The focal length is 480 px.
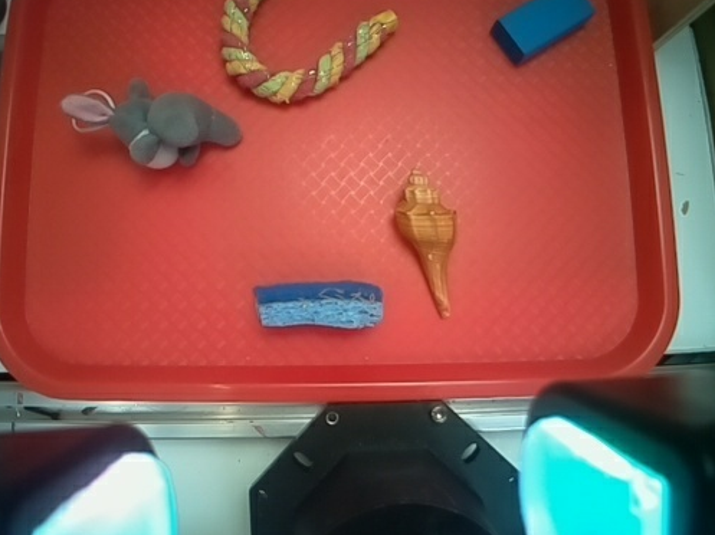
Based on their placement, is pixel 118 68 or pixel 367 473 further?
pixel 118 68

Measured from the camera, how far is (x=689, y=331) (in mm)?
300

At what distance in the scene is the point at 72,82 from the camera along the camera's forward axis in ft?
0.96

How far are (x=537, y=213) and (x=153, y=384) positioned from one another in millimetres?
252

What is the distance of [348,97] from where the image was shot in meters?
0.30

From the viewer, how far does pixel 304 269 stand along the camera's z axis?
0.936 ft

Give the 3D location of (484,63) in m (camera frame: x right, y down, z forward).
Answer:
(0.083, -0.133, 0.305)

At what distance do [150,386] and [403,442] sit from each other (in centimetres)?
14.6

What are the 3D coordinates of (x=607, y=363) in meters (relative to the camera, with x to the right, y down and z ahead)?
(0.150, 0.057, 0.281)

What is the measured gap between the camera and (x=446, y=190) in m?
0.29

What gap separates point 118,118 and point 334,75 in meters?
0.13

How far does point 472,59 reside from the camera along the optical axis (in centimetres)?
30.5

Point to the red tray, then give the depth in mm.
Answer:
(344, 376), 273 mm

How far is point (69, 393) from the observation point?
266 mm

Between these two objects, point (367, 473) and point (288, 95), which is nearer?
point (367, 473)

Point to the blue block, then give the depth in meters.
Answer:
(544,19), 0.298 meters

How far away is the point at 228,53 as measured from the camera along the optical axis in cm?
28.9

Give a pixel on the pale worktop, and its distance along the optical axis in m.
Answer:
[697,197], 0.307 m

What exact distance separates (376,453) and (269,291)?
105 millimetres
